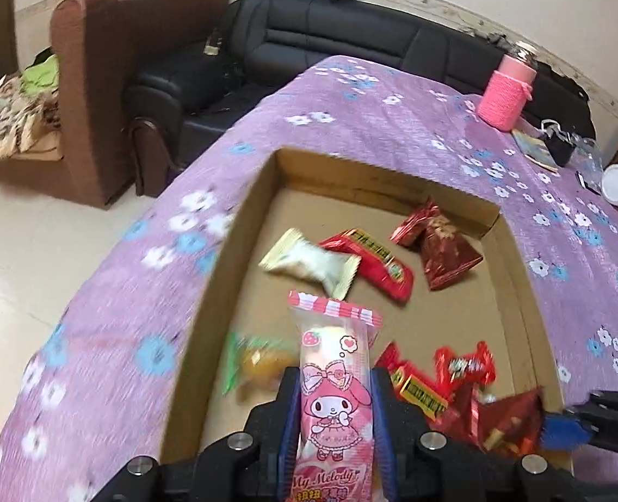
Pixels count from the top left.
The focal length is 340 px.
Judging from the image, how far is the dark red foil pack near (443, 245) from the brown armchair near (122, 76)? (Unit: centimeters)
around 129.3 cm
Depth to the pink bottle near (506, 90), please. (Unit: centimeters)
around 48.8 cm
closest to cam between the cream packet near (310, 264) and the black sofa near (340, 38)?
the cream packet
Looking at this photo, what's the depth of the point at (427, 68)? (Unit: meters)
around 1.242 m
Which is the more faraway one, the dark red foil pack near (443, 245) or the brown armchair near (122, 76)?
the brown armchair
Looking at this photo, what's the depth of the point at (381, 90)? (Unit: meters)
around 0.502 m
